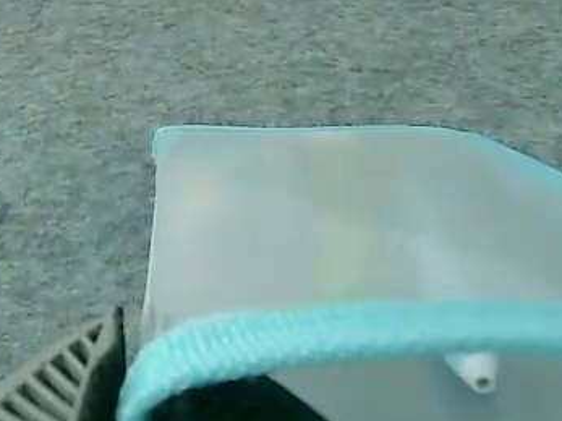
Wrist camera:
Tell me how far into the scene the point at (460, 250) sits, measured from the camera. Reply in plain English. The camera is separated from the point at (460, 250) by 243 mm.
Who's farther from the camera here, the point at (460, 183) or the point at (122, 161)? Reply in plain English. Between the point at (122, 161) and the point at (460, 183), the one that lies farther from the camera is the point at (122, 161).
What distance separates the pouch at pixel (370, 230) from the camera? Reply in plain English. From the lens, the pouch at pixel (370, 230) is about 251 mm away.
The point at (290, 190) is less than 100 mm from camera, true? No.
